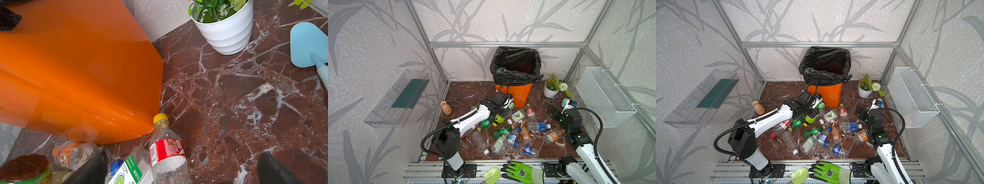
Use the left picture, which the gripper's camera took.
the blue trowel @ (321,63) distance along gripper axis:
18.2 cm
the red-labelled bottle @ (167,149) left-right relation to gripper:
left
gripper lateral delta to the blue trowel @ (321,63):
right: 24.6 cm
